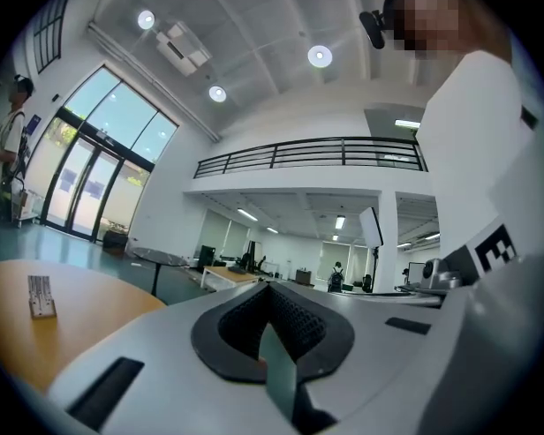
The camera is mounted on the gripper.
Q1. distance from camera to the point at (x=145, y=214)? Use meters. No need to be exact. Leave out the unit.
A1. 2.6

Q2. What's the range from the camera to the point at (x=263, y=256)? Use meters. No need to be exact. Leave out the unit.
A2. 6.5

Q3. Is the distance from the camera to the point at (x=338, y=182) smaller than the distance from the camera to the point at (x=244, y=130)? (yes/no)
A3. Yes.

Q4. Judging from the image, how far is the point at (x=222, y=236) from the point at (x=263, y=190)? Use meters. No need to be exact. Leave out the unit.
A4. 3.5

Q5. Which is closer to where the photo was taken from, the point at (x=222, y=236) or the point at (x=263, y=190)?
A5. point at (x=263, y=190)

